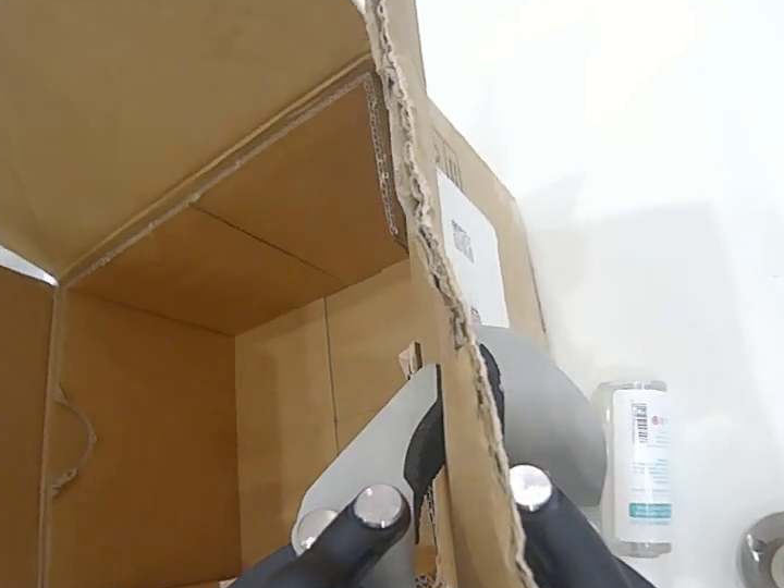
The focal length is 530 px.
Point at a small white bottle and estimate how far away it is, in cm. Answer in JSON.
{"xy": [636, 506], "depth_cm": 27.8}
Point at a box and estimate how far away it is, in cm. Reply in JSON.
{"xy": [171, 111], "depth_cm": 28.3}
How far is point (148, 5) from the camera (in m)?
0.240
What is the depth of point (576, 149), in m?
0.367
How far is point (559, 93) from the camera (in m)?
0.380
